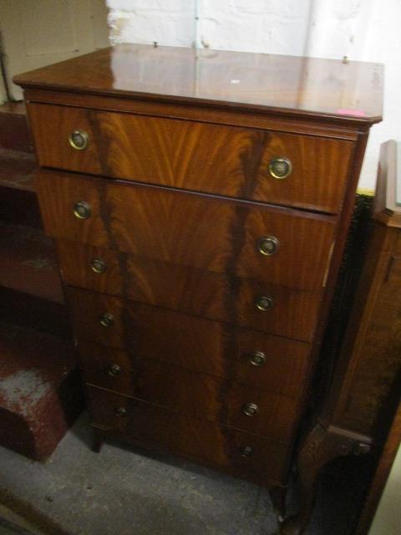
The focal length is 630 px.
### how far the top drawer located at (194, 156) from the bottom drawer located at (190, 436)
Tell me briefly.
That's roughly 3.0 feet.

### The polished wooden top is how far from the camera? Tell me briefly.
The polished wooden top sits about 4.7 feet away.

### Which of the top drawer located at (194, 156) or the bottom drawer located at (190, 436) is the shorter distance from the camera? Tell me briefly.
That would be the top drawer.

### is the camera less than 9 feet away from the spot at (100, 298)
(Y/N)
Y

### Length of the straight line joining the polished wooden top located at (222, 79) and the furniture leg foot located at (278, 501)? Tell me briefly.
Straight line: 4.1 feet.

